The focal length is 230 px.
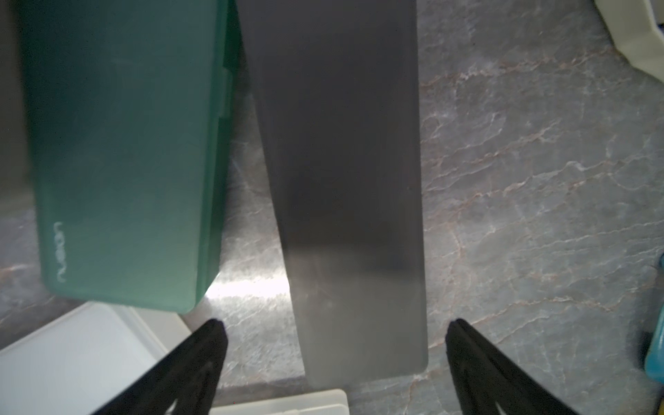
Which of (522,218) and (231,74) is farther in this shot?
(522,218)

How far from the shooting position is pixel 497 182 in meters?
0.132

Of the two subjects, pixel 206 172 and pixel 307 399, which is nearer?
pixel 206 172

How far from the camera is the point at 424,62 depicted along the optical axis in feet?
0.380

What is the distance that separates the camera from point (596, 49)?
11.9 cm

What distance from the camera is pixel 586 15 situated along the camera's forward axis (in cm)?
11.5

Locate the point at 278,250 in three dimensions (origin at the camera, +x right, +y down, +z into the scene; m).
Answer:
(-0.032, 0.026, 0.135)

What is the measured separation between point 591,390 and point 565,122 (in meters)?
0.190

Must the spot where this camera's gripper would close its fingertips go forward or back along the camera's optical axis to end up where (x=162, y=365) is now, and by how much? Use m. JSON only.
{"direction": "back", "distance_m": 0.026}

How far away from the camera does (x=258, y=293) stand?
0.140m

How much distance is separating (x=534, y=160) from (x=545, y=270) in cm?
6.8

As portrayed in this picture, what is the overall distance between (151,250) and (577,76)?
0.226 metres

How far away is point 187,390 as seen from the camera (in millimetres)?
79

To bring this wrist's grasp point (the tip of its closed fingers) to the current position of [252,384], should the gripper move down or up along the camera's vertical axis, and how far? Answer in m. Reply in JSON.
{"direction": "down", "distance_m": 0.063}

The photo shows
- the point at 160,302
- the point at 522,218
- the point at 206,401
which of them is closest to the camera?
the point at 206,401

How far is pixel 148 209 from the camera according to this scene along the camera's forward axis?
0.335 feet

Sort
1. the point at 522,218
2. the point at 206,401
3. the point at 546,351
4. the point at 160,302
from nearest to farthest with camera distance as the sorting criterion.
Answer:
1. the point at 206,401
2. the point at 160,302
3. the point at 522,218
4. the point at 546,351

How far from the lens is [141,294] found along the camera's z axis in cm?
11.0

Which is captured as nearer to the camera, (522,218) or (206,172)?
(206,172)

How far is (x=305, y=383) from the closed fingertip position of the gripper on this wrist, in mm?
91

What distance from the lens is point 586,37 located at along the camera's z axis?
0.117 m

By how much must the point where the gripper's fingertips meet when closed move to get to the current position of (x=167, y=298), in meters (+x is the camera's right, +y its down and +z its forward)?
(-0.080, -0.008, 0.016)

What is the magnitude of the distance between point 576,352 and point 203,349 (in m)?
0.238

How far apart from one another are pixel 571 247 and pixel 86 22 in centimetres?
26.3

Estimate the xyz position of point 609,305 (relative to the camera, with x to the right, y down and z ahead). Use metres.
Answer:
(0.186, 0.065, 0.156)

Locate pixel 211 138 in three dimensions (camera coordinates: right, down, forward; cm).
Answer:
(-5.2, -2.6, 9.9)

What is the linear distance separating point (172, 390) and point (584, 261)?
0.729ft
